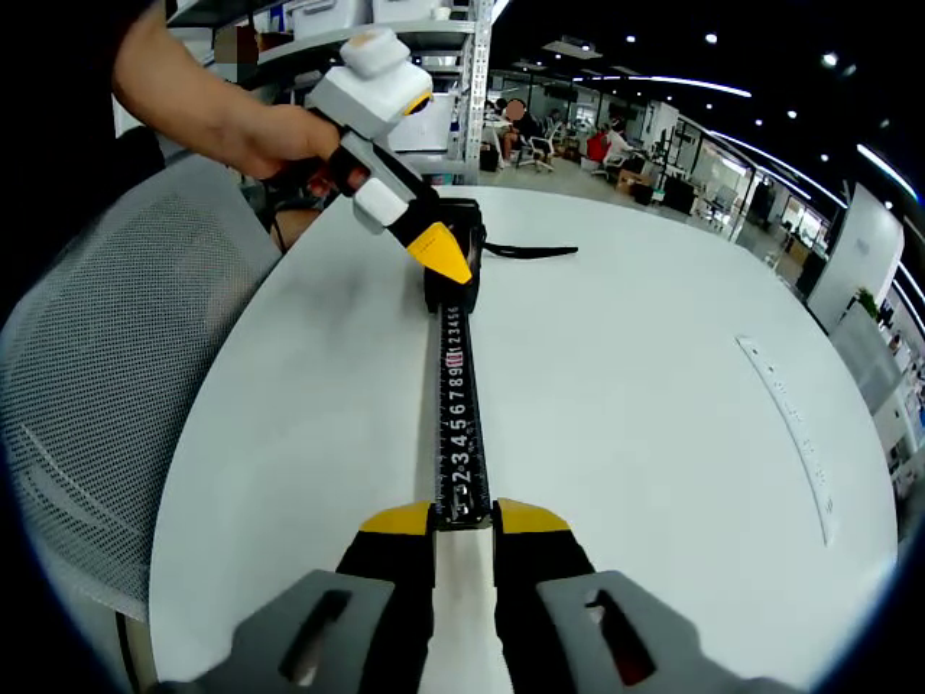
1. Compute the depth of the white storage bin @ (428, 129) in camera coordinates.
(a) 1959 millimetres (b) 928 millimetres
b
